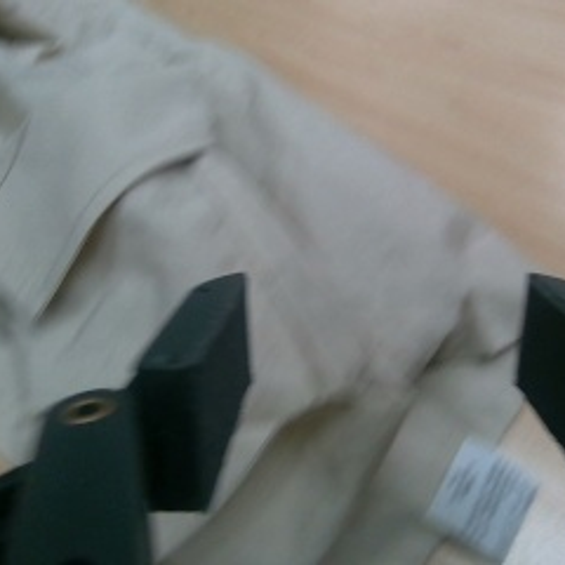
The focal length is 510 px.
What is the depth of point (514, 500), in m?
0.146
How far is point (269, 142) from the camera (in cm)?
23.0
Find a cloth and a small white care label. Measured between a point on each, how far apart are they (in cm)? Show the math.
Cloth: at (104, 205), depth ≈ 18.6 cm
Small white care label: at (486, 497), depth ≈ 14.6 cm
Offset in the image plane ≈ 15.6 cm
Depth offset = 18.6 - 14.6 = 4.0 cm
Straight-line distance = √(offset in the image plane² + depth offset²) = √(15.6² + 4.0²) = 16.1 cm
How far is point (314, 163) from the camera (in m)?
0.222
